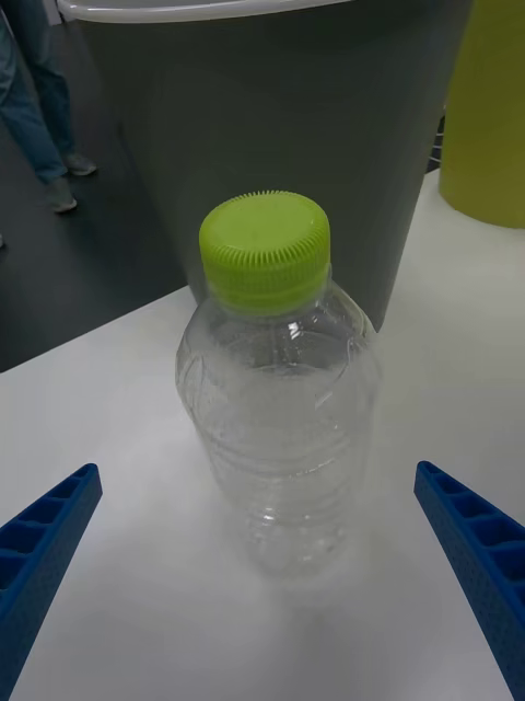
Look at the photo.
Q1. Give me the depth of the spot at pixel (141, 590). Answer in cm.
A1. 24.0 cm.

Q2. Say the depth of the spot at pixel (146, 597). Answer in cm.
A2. 23.8 cm.

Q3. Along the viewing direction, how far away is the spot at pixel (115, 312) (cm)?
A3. 152.4 cm.

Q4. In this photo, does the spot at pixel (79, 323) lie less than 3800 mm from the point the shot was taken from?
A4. Yes.

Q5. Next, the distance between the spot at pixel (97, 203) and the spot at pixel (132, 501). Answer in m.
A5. 2.080 m.

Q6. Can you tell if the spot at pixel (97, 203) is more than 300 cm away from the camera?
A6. No.

